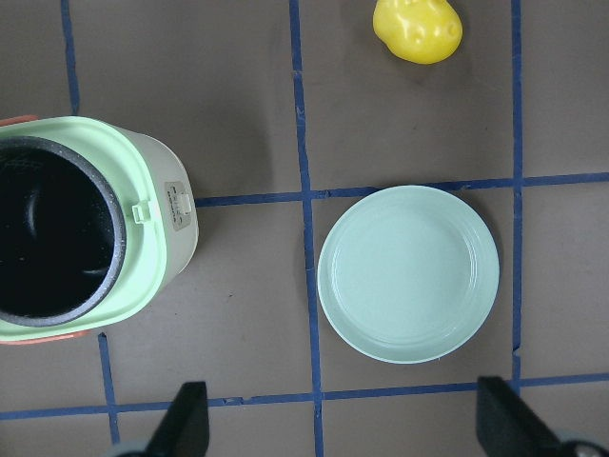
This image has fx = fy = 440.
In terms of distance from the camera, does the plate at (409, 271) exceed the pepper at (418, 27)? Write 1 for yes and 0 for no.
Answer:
1
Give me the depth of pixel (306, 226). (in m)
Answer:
Pixel (306, 226) sits about 0.503 metres away.
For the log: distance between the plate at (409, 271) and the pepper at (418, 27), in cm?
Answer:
About 25.8 centimetres, straight-line.
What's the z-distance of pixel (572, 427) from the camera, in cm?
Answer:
It's roughly 53.7 centimetres from the lens.
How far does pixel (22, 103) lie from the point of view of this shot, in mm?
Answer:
About 481 millimetres from the camera.
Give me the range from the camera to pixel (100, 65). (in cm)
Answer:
Pixel (100, 65) sits about 47.7 centimetres away.
